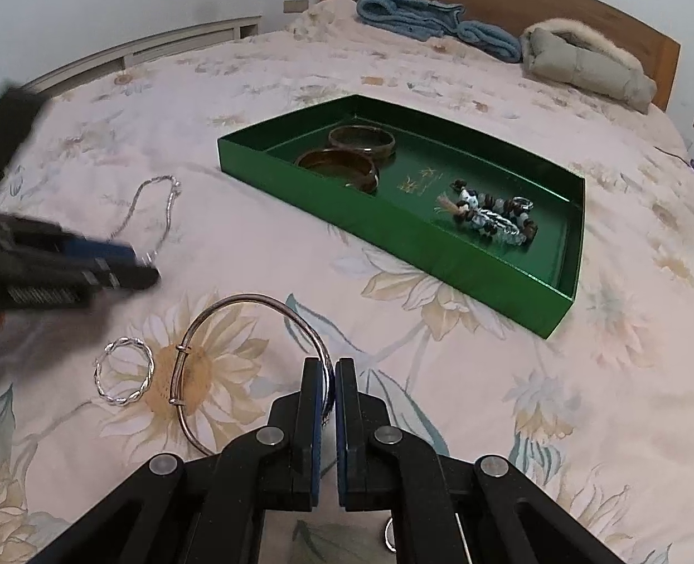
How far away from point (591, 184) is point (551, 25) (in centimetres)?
110.9

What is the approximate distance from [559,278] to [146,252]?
29.7cm

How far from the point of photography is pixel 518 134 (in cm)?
43.5

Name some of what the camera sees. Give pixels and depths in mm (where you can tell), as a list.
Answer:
- floral bed (516, 416): 146 mm
- thin bangle (260, 300)
- twisted ring (124, 372)

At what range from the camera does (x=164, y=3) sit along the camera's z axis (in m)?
1.026

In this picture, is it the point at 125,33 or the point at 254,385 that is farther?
the point at 125,33

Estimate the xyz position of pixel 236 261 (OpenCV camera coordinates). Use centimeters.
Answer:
(-7.0, -1.3, 21.0)

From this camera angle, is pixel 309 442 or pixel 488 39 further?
pixel 488 39

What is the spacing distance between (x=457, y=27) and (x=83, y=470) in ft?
4.952

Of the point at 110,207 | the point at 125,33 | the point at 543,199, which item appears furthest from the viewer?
the point at 125,33

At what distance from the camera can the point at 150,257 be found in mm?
209

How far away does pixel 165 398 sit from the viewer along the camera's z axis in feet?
0.468

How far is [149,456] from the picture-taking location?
0.397 feet

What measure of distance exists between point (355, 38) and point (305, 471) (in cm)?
139.1

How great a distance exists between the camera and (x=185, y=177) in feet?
0.938

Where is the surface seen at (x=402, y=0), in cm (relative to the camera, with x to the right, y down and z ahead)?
(24.2, -112.1, 102.0)

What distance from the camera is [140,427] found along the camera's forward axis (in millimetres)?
130

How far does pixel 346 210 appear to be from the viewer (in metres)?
0.226
